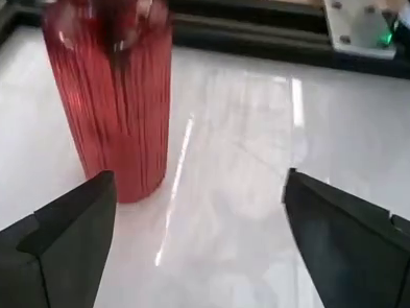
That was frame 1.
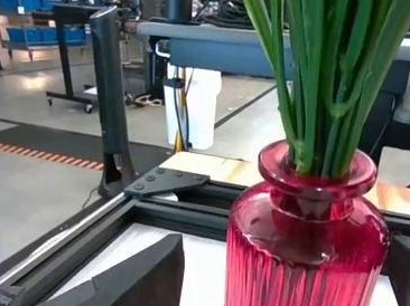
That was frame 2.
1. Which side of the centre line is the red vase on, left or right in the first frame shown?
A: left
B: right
A: left
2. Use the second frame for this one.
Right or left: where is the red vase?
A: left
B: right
B: right
